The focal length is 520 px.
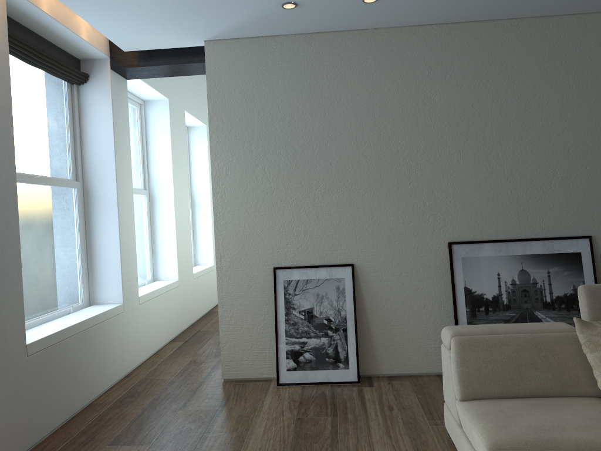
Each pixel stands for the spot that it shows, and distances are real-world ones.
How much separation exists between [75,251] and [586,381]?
413 centimetres

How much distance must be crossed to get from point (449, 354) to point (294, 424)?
3.99ft

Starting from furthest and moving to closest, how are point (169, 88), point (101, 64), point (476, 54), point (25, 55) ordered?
point (169, 88) → point (101, 64) → point (476, 54) → point (25, 55)

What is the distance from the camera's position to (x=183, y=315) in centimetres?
686

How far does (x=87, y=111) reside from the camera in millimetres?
4929

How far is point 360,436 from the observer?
3.33 m

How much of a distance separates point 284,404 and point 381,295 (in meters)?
1.25

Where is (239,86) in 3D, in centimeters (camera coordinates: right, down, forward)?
(-54, -122, 454)

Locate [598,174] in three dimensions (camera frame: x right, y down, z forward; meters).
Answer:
(2.50, -0.43, 4.37)

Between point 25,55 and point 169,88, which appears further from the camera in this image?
point 169,88

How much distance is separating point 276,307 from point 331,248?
2.29 ft

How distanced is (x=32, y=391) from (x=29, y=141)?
77.4 inches

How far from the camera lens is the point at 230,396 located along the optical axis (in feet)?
13.7

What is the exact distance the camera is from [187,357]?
5.46m

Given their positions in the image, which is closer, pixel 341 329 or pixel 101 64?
pixel 341 329

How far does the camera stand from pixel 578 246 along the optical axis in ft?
14.3

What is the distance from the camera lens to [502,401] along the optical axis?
9.05 feet

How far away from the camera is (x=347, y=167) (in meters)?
4.50

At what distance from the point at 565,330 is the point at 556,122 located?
211cm

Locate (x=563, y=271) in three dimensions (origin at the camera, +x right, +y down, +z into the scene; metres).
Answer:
(2.19, 0.38, 4.34)

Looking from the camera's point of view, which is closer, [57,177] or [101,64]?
[57,177]

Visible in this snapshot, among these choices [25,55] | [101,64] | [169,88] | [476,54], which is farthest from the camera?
[169,88]

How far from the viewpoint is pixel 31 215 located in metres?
4.09
